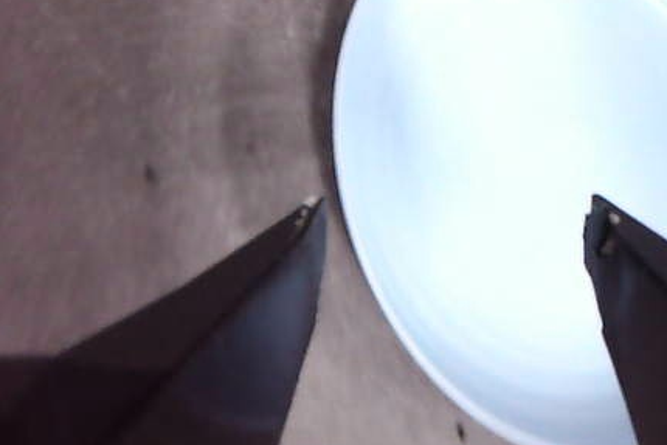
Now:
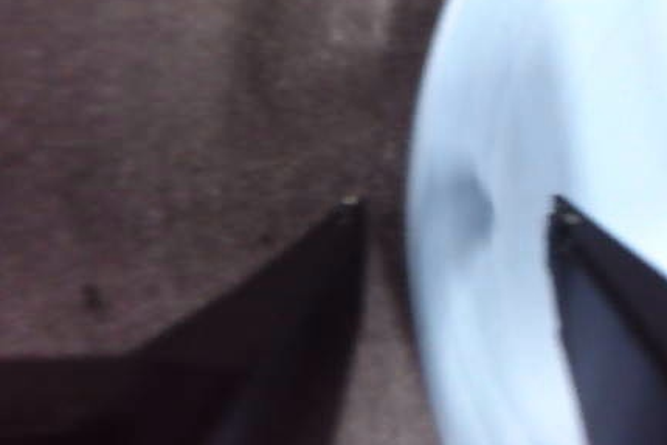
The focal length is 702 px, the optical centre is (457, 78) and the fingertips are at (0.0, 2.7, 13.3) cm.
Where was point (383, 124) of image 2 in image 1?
[320, 84]
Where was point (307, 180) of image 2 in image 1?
[274, 112]
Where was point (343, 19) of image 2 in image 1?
[296, 23]
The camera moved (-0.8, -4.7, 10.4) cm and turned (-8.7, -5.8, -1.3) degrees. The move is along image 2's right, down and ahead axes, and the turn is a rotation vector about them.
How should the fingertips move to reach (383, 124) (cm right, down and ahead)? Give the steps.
Match in image 1: (320, 84)
Lens distortion: small
Without the rotation = (320, 84) rotated by (8.7, 5.8, 1.3) degrees = (393, -25)
Disparity in y = -25 - 124 = -149 px
Pixels from centre = -25 - 78 = -103 px
Depth = (focal length × move down - pixels from centre × move ahead) / disparity = (702 × (-4.7) - (-103) × 10.4) / (-149) = (-3299.4 - (-1071.2)) / (-149) = -2228.2 / (-149) = 15.0 cm
Right of the camera = (x - centre x) × depth / focal length = (383 - 457) × 15.0 / 702 = -1.6 cm
Down from the camera = (y - centre y) × depth / focal length = (124 - 78) × 15.0 / 702 = 1.0 cm
From the fingertips = (right, down, depth) - fingertips = (-1.6, 1.0, 15.0) - (0.0, 2.7, 13.3) = (-1.6, -1.7, 1.7) cm
Would the fingertips close on that exact spot? no
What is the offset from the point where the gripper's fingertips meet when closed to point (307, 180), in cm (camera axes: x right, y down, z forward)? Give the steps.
Match in image 1: (274, 112)
Lens distortion: small
Without the rotation = (274, 112) rotated by (8.7, 5.8, 1.3) degrees = (348, 2)
Disparity in y = 2 - 180 = -178 px
Pixels from centre = 2 - 78 = -76 px
Depth = (focal length × move down - pixels from centre × move ahead) / disparity = (702 × (-4.7) - (-76) × 10.4) / (-178) = (-3299.4 - (-790.4)) / (-178) = -2509 / (-178) = 14.1 cm
Right of the camera = (x - centre x) × depth / focal length = (307 - 457) × 14.1 / 702 = -3.0 cm
Down from the camera = (y - centre y) × depth / focal length = (180 - 78) × 14.1 / 702 = 2.0 cm
From the fingertips = (right, down, depth) - fingertips = (-3.0, 2.0, 14.1) - (0.0, 2.7, 13.3) = (-3.0, -0.7, 0.8) cm
Would the fingertips close on that exact spot? maybe
